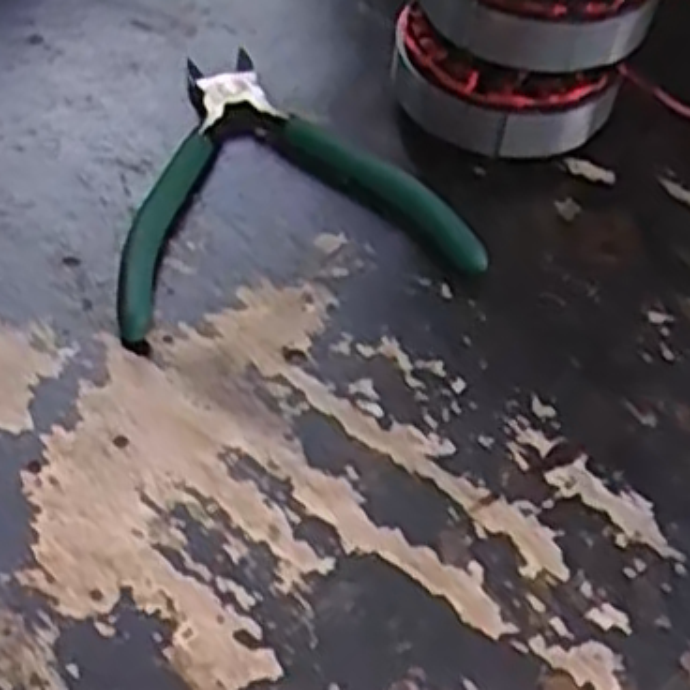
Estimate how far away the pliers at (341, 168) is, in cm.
45.0
